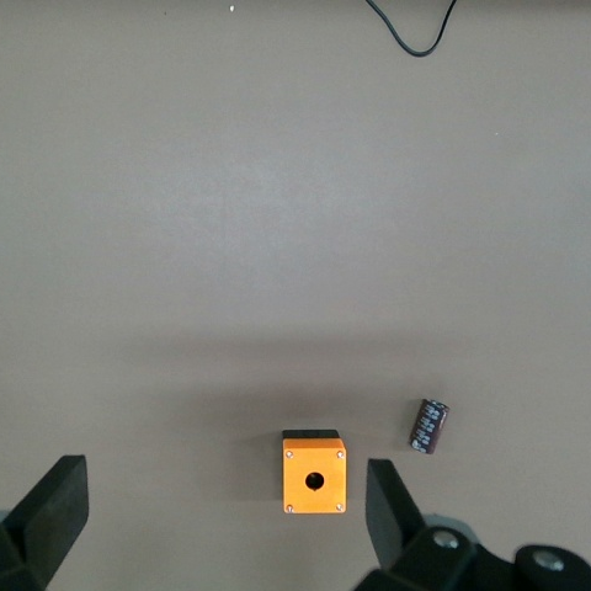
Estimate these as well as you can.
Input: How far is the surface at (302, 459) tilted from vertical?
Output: 86°
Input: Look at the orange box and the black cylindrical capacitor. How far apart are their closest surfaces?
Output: 90 mm
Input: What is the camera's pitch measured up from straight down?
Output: 6°
